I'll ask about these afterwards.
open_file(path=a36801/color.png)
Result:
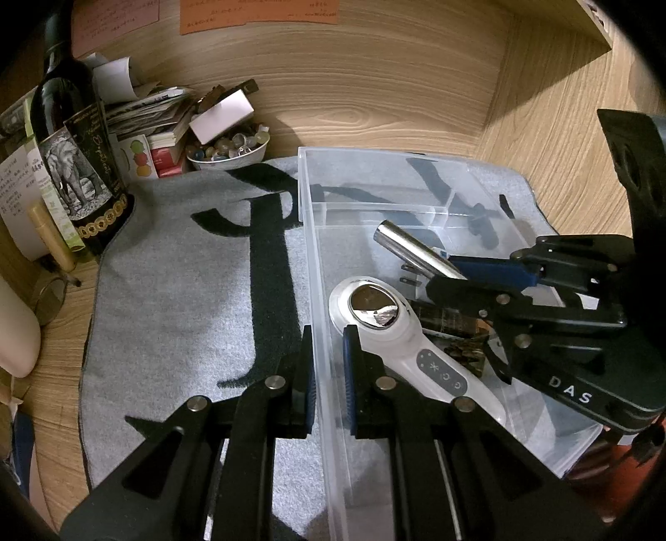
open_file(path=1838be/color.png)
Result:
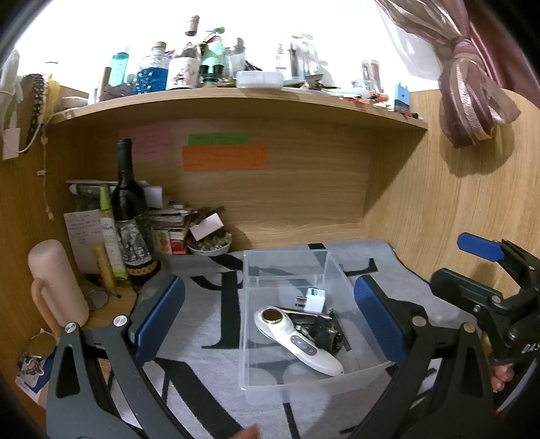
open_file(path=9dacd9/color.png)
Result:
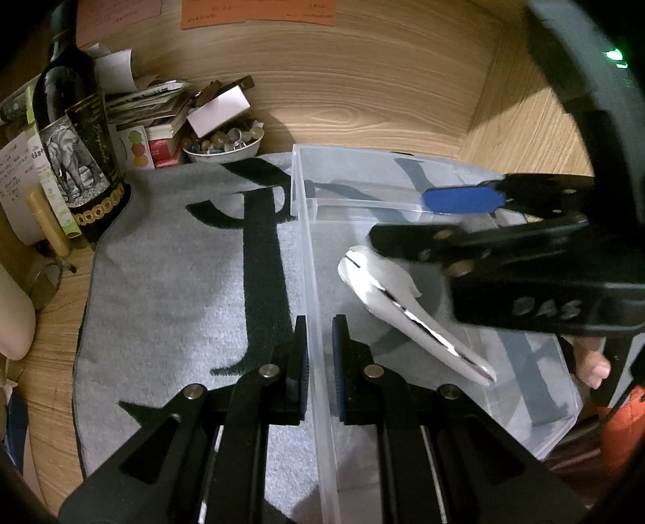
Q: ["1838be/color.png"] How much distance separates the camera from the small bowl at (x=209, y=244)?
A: about 44.4 cm
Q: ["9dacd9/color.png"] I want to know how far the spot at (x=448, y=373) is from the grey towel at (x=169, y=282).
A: about 23.6 cm
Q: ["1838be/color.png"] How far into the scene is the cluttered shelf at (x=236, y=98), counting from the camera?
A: about 25.8 cm
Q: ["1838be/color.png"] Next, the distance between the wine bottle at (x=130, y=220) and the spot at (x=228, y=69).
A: about 32.8 cm
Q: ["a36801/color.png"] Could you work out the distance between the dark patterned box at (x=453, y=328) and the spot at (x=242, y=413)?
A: about 15.5 cm
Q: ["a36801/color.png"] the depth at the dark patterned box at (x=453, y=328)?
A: about 16.7 cm
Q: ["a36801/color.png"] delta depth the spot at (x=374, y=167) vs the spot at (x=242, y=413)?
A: about 14.7 cm
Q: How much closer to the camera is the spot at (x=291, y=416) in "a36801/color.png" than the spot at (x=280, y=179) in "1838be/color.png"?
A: 46.4 cm
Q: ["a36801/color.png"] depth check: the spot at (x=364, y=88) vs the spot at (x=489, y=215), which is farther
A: the spot at (x=364, y=88)
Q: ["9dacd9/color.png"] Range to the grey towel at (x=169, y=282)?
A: about 17.7 cm
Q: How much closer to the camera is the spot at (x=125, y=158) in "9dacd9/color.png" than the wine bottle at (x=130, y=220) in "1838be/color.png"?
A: 9.5 cm
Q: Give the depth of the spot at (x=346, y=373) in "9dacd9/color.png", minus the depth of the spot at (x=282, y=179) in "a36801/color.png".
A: -19.8 cm
